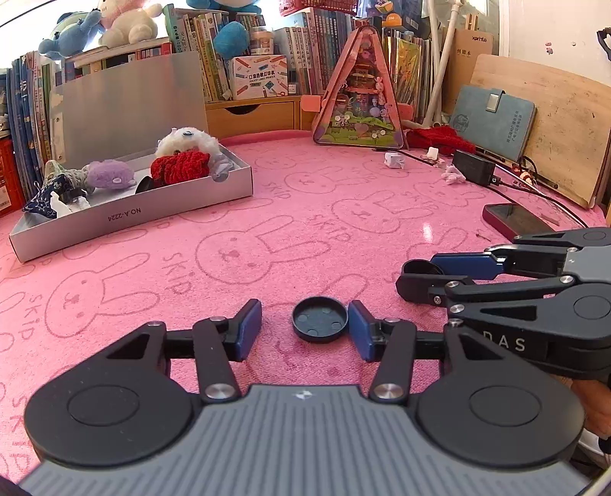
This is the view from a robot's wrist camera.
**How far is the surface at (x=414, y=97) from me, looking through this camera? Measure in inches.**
26 in or so.

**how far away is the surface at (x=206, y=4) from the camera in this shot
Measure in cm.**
Estimated at 43 cm.

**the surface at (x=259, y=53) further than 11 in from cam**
Yes

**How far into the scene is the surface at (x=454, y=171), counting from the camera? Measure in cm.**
Depth: 39 cm.

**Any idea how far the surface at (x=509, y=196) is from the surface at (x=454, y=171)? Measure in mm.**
About 96 mm, straight-line.

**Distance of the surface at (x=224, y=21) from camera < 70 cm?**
Yes

